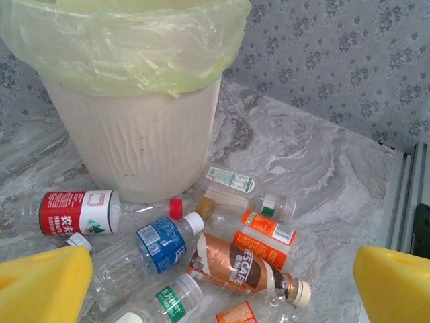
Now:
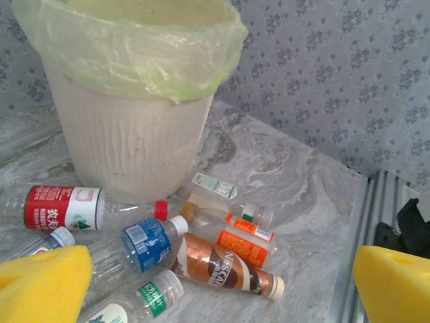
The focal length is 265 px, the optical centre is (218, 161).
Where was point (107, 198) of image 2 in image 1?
[121, 200]
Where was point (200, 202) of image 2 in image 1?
[216, 197]
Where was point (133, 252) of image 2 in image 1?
[147, 254]
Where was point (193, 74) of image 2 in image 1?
[190, 63]
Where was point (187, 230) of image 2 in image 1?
[203, 227]
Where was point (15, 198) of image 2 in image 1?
[29, 207]
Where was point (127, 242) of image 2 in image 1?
[140, 244]
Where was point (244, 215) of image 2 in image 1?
[264, 208]
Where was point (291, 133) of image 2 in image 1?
[314, 110]
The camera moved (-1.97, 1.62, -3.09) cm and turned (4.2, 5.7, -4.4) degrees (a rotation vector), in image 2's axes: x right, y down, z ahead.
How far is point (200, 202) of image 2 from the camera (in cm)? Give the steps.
Same point in image 1: (216, 197)
Lens distortion: small
With the camera's turn undone = (216, 197) rotated by (-4.2, -5.7, 4.4) degrees = (186, 216)
Shift in x = 186 - 200 = -14 px
Pixels from centre = 186 - 218 = -32 px
Depth = (focal length * move right - pixels from centre * move ahead) / shift = (265 * (-1.97) - (-32) * (-3.09)) / (-14) = (-522.05 - 98.88) / (-14) = -620.93 / (-14) = 44.4 cm
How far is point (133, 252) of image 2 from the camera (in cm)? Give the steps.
Same point in image 1: (147, 254)
Lens distortion: small
With the camera's turn undone = (147, 254) rotated by (-4.2, -5.7, 4.4) degrees = (107, 273)
Shift in x = 107 - 133 = -26 px
Pixels from centre = 107 - 218 = -111 px
Depth = (focal length * move right - pixels from centre * move ahead) / shift = (265 * (-1.97) - (-111) * (-3.09)) / (-26) = (-522.05 - 342.99) / (-26) = -865.04 / (-26) = 33.3 cm
